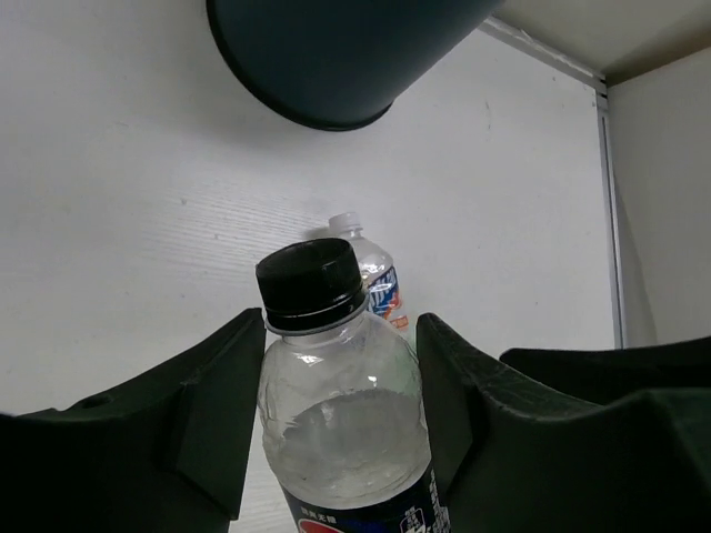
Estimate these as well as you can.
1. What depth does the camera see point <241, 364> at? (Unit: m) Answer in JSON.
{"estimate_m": 0.12}
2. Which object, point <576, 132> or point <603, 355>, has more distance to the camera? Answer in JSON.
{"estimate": "point <576, 132>"}
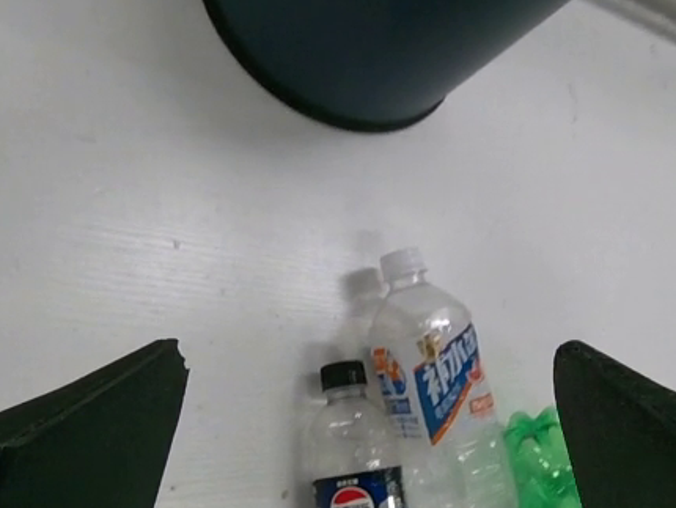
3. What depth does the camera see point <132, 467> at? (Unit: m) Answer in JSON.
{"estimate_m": 0.12}
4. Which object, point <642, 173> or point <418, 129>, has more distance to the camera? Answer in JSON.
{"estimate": "point <642, 173>"}
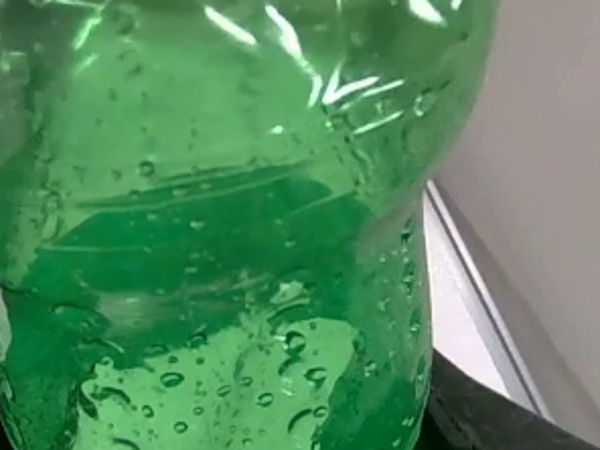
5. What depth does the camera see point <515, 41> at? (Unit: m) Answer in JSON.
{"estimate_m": 0.80}
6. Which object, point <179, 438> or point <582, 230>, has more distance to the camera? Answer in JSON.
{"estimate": "point <582, 230>"}
